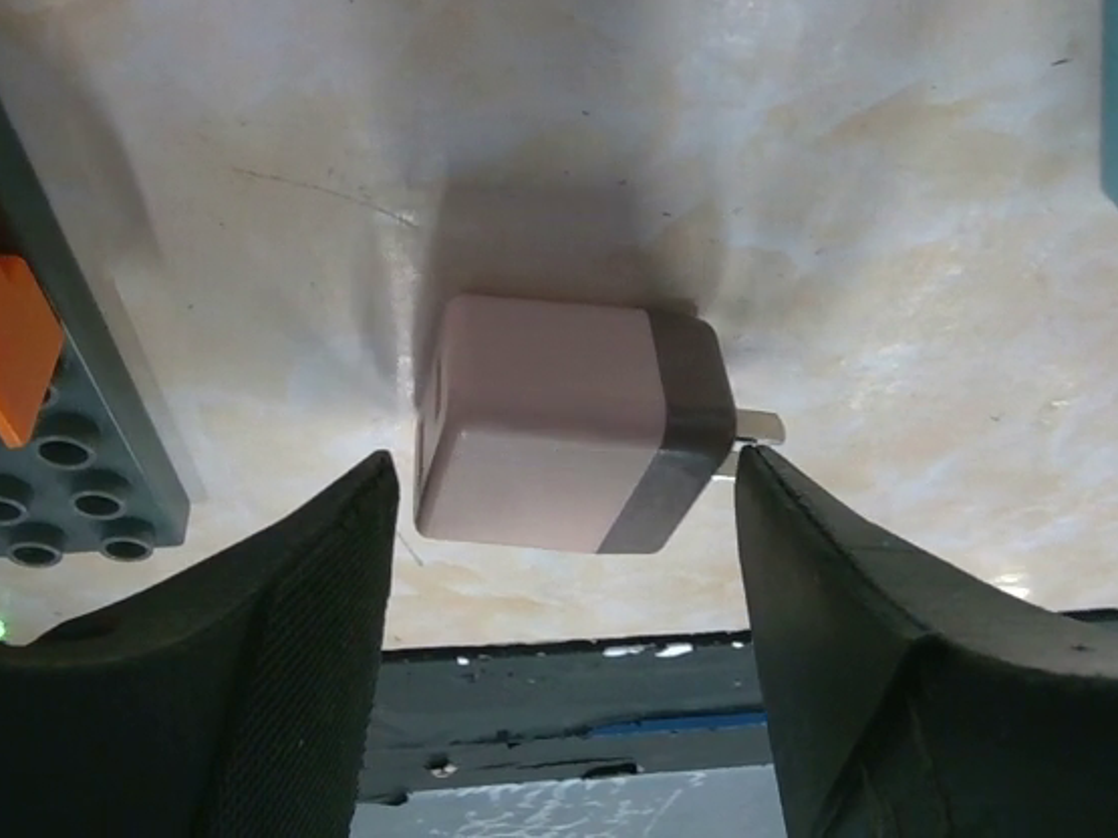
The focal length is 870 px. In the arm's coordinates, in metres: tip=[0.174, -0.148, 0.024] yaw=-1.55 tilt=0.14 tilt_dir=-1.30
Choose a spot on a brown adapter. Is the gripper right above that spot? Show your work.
Brown adapter: at (579, 436)
Going straight down, the gripper lands at: (572, 467)
Gap right in the picture ≈ -0.001 m
Gap up in the picture ≈ 0.022 m
Picture right, in the arm's axes = (cos(yaw), sin(yaw)) = (cos(-1.55), sin(-1.55)) = (0.021, -1.000)
Picture up, in the arm's axes = (-sin(yaw), cos(yaw)) = (1.000, 0.021)
Move = gap right × picture right + gap up × picture up = -0.001 × (0.021, -1.000) + 0.022 × (1.000, 0.021) = (0.022, 0.001) m
Goal = tip + move = (0.174, -0.148) + (0.022, 0.001) = (0.196, -0.147) m
Distance to move = √(0.022² + 0.001²) = 0.022 m
Lined up (within 0.02 m)? 0.022 ≥ 0.02, so no
